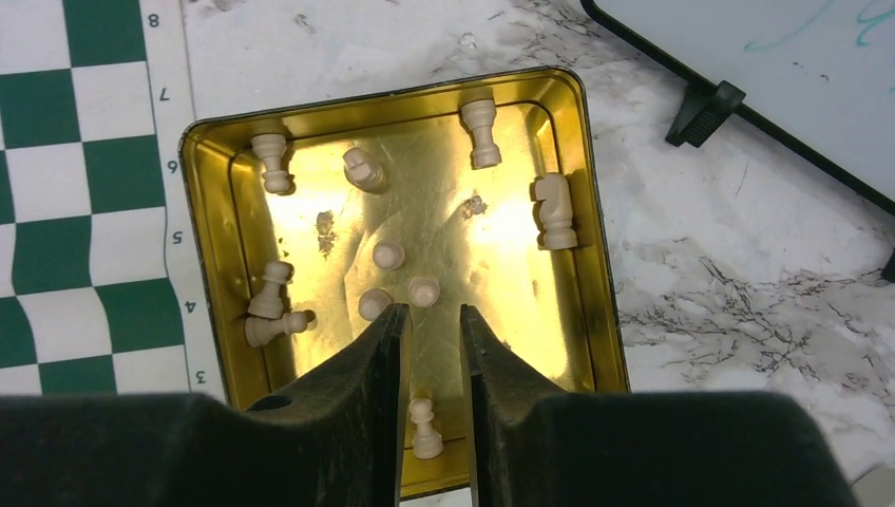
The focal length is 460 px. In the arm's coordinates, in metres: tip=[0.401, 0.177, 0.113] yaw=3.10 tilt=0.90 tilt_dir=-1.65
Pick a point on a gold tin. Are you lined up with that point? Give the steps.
Gold tin: at (538, 290)
Spot straight below the gripper: (431, 297)
Error right in the picture ≈ 0.057 m
Error up in the picture ≈ 0.001 m
Picture right, in the arm's axes = (cos(yaw), sin(yaw)) = (cos(3.10), sin(3.10)) = (-0.999, 0.042)
Picture up, in the arm's axes = (-sin(yaw), cos(yaw)) = (-0.042, -0.999)
Move = error right × picture right + error up × picture up = 0.057 × (-0.999, 0.042) + 0.001 × (-0.042, -0.999) = (-0.057, 0.001) m
New position = tip + move = (0.401, 0.177) + (-0.057, 0.001) = (0.344, 0.178) m
Distance to move = √((-0.057)² + 0.001²) = 0.057 m
Lined up (within 0.02 m)? 0.057 ≥ 0.02, so no
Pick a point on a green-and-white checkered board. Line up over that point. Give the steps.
Green-and-white checkered board: at (103, 314)
Spot straight below the gripper: (431, 297)
Error right in the picture ≈ -0.168 m
Error up in the picture ≈ -0.009 m
Picture right, in the arm's axes = (cos(yaw), sin(yaw)) = (cos(3.10), sin(3.10)) = (-0.999, 0.042)
Picture up, in the arm's axes = (-sin(yaw), cos(yaw)) = (-0.042, -0.999)
Move = error right × picture right + error up × picture up = -0.168 × (-0.999, 0.042) + (-0.009) × (-0.042, -0.999) = (0.168, 0.002) m
New position = tip + move = (0.401, 0.177) + (0.168, 0.002) = (0.569, 0.179) m
Distance to move = √(0.168² + 0.002²) = 0.168 m
Lined up already (within 0.02 m)? 0.168 ≥ 0.02, so no
